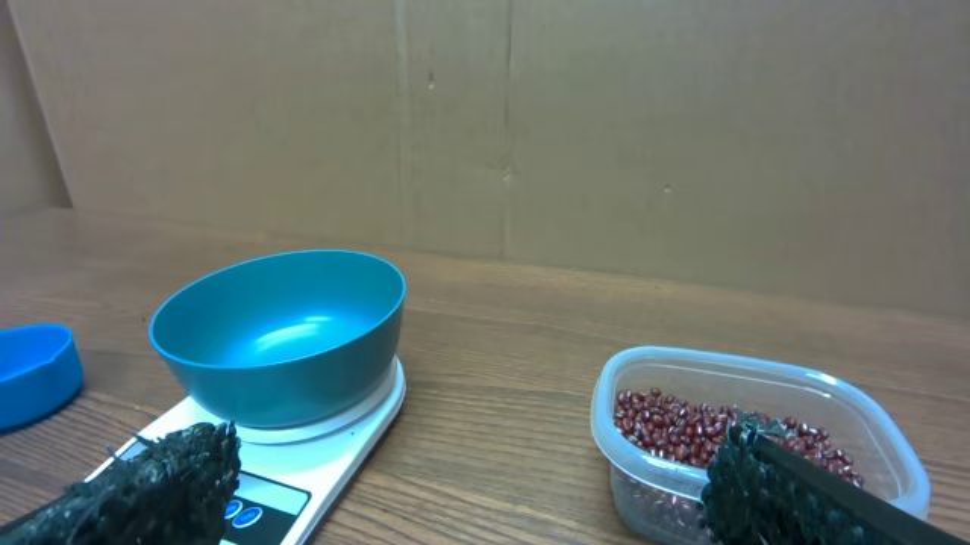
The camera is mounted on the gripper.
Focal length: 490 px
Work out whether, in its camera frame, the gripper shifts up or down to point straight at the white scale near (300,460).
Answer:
down
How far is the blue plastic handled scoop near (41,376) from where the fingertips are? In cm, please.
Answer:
around 43.2cm
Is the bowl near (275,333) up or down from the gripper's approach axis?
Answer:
down
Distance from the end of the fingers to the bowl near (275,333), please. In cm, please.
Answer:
around 35.5cm
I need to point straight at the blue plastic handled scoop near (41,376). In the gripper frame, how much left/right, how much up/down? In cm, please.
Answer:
left by 33.4cm; down by 15.5cm
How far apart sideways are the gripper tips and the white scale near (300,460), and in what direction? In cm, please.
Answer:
left by 11.6cm
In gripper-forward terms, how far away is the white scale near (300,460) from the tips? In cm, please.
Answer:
around 16.1cm
